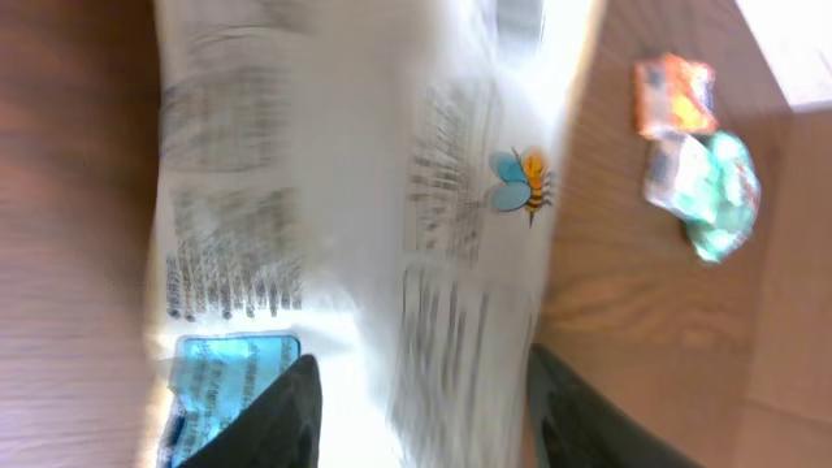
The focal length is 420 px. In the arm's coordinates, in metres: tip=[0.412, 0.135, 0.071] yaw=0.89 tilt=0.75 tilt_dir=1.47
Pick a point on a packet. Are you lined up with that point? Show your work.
Packet: pixel (365, 116)
Spot straight below the gripper: (283, 318)
Gap right in the picture ≈ 0.035 m
Gap up in the picture ≈ 0.080 m
Picture right, in the arm's axes = (cos(yaw), sin(yaw)) = (cos(0.89), sin(0.89)) = (0.629, 0.777)
Picture up, in the arm's axes = (-sin(yaw), cos(yaw)) = (-0.777, 0.629)
Move = gap right * picture right + gap up * picture up = 0.035 * (0.629, 0.777) + 0.080 * (-0.777, 0.629) = (-0.040, 0.078) m
Goal = tip + move = (0.412, 0.135) + (-0.040, 0.078) = (0.372, 0.213) m
Length of the move = sqrt((-0.040)^2 + 0.078^2) = 0.088 m
Lined up (within 0.02 m)? 0.088 >= 0.02, so no
